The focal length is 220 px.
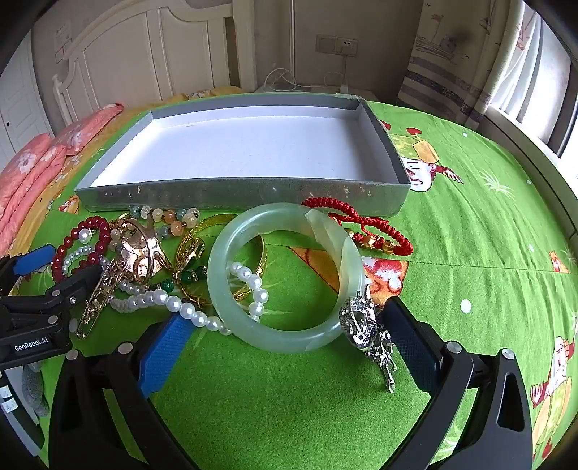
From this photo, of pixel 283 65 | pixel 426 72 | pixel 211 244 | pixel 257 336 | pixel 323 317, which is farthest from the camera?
pixel 283 65

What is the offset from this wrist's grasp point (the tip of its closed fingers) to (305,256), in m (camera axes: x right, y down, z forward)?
(0.008, -0.027, 0.003)

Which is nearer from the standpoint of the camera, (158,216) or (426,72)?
(158,216)

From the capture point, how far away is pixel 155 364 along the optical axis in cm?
6.1

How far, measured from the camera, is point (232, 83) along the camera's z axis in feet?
2.70

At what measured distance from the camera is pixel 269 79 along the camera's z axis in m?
0.81

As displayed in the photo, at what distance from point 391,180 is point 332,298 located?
3.96 inches

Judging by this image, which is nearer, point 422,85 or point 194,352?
point 194,352

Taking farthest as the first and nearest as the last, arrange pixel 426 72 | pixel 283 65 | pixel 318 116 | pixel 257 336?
1. pixel 283 65
2. pixel 426 72
3. pixel 318 116
4. pixel 257 336

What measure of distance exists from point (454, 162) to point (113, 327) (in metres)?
0.36

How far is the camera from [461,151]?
0.737 feet

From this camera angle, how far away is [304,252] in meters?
0.13

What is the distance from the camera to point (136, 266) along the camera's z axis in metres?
0.12

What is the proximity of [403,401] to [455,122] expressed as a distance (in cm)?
66.2

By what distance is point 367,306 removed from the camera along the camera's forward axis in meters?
0.09

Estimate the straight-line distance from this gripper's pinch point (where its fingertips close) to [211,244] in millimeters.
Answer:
61

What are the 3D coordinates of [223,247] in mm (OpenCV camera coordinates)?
(-32, 4, 104)

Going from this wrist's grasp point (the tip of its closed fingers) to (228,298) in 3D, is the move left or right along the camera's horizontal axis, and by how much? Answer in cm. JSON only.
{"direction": "left", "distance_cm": 2.8}

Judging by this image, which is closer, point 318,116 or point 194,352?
point 194,352

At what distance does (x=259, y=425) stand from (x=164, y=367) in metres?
0.05

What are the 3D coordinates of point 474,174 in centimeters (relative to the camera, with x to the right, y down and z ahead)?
(22.4, -7.9, 19.3)

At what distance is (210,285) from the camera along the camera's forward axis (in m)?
0.10

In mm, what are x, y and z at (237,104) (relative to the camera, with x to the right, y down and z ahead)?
(-67, -170, 239)

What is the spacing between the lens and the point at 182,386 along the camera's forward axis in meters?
0.09

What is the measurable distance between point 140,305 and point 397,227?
0.17m

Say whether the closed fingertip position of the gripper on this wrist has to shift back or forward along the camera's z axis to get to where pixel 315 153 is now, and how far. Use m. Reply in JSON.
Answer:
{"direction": "forward", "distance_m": 0.066}

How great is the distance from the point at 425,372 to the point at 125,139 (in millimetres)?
336
